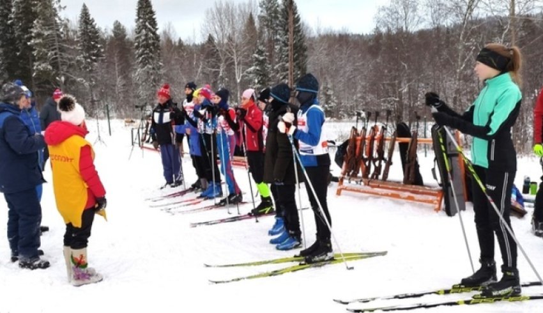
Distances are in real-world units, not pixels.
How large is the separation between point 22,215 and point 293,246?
9.61 ft

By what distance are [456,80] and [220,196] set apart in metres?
17.7

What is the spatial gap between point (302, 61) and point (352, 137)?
3159cm

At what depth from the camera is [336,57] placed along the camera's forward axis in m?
46.7

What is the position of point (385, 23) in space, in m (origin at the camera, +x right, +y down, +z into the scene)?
(8.13, -9.45, 29.14)

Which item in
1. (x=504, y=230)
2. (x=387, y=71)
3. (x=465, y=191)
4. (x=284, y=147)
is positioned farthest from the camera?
(x=387, y=71)

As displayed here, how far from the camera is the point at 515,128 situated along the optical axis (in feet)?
57.1

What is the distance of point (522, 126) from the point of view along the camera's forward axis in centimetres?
1769

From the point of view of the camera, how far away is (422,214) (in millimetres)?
5867

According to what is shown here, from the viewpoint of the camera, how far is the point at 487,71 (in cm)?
318

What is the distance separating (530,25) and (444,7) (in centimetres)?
686

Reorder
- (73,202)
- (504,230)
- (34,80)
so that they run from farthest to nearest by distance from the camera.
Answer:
(34,80) > (73,202) > (504,230)

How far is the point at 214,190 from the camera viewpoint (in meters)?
7.39

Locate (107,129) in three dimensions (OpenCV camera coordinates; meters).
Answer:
(-9.82, -1.63, 24.50)

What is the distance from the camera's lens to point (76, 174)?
378 centimetres

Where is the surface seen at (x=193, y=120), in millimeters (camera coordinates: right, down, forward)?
(-1462, -674, 7641)

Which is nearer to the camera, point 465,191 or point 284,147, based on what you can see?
point 284,147

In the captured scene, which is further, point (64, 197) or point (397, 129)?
point (397, 129)

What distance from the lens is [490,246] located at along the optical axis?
3.40 meters

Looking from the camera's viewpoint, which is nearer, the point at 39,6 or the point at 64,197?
the point at 64,197

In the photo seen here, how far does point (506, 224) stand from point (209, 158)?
541 centimetres

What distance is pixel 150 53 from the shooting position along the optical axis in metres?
37.7

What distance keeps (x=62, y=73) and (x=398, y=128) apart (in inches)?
1290
